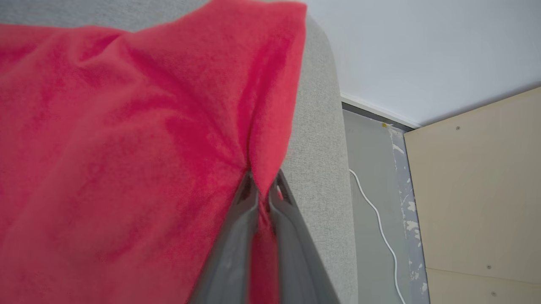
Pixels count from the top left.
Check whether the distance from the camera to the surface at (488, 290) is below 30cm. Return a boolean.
False
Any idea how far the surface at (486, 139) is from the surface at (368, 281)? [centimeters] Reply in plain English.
Measured in 3D, the distance from the surface at (486, 139) to the surface at (368, 281) is 62.5cm.
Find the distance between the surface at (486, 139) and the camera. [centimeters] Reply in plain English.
Relative to the camera, the surface at (486, 139) sits at a depth of 67.2cm.
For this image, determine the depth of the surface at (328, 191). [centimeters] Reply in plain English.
From the viewpoint of this photo, the surface at (328, 191) is 24.5cm away.
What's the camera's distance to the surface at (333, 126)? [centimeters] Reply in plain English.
The distance between the camera and the surface at (333, 126) comes out to 28.2cm.
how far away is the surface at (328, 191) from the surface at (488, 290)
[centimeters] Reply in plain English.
As the crow flies, the surface at (488, 290) to the surface at (328, 191) is 81.3cm.
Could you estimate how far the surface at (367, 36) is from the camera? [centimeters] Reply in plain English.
The distance between the camera and the surface at (367, 36) comes out to 47.9cm.
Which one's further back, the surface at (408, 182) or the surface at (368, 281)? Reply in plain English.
Between the surface at (408, 182) and the surface at (368, 281), the one lying at greater depth is the surface at (408, 182).
